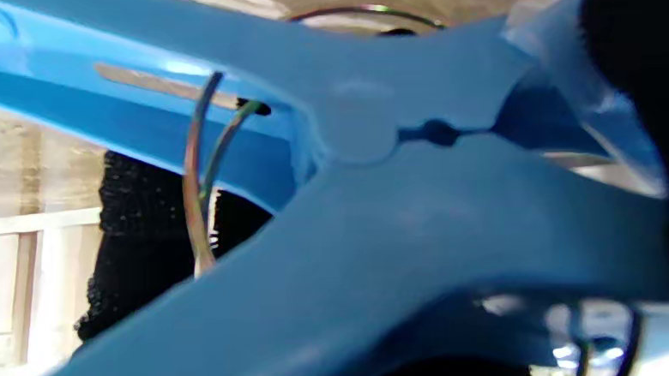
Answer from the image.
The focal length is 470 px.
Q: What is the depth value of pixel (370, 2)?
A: I'd estimate 14.4 centimeters.
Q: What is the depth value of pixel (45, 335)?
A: I'd estimate 53.0 centimeters.
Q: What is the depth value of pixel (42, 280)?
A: I'd estimate 53.9 centimeters.
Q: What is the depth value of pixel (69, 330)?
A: I'd estimate 52.6 centimeters.
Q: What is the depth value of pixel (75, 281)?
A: I'd estimate 53.4 centimeters.
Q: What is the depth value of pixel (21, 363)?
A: I'd estimate 53.1 centimeters.
